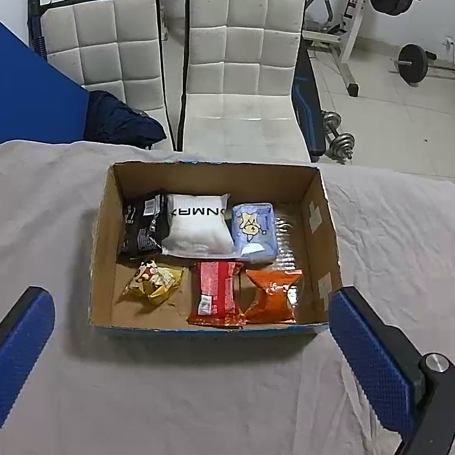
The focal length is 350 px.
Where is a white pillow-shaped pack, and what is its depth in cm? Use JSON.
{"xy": [198, 230], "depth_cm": 54.1}
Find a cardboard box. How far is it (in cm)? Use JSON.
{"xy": [292, 189], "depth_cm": 59.3}
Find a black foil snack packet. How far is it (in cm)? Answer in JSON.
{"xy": [147, 211], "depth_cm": 58.5}
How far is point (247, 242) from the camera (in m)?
0.558
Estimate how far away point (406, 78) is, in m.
2.120
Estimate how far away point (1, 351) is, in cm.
7.6
